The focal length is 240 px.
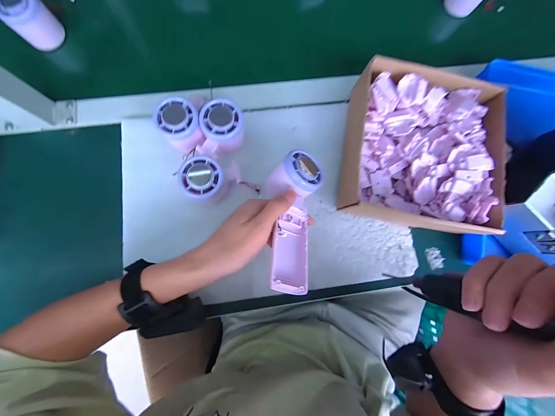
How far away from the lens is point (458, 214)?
12.05 inches

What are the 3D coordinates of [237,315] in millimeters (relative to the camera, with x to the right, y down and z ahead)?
(-82, 220, 484)

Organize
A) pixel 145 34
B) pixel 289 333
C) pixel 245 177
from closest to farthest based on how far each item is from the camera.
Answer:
pixel 245 177 → pixel 289 333 → pixel 145 34

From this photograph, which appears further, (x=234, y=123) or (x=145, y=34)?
(x=145, y=34)

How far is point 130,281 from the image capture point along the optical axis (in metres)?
0.234

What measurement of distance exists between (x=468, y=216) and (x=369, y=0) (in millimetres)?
495

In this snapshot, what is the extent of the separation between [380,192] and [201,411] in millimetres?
338

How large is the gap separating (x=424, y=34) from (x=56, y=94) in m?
0.666

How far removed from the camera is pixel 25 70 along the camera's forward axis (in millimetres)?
370

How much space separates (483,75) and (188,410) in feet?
1.995

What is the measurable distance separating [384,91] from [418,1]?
0.328 m

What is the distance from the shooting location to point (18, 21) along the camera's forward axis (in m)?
0.329

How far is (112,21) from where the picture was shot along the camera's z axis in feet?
2.007

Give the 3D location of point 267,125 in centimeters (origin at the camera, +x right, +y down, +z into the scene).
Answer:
(-1.6, -12.9, 36.8)

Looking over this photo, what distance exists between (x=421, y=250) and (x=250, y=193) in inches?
10.52

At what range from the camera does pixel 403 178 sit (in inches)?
13.49

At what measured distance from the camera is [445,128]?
0.321m

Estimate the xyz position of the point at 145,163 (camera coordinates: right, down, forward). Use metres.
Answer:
(-0.204, -0.068, 0.365)

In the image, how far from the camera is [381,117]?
325mm

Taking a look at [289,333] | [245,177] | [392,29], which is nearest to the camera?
[245,177]

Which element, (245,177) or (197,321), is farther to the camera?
(245,177)

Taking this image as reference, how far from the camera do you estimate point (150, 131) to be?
37.2 cm

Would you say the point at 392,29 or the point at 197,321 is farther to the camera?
the point at 392,29
